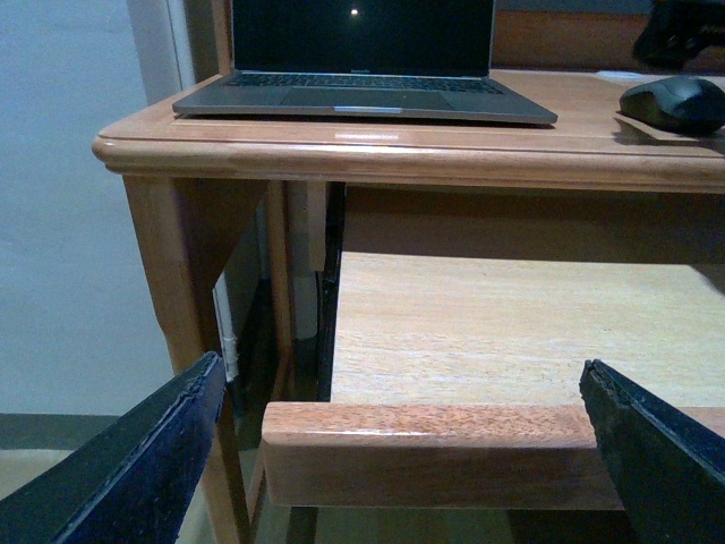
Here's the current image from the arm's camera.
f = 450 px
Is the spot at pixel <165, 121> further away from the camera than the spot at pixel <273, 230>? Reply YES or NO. NO
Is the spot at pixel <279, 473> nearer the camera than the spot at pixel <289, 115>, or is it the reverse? the spot at pixel <279, 473>
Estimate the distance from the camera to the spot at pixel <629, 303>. 29.4 centimeters
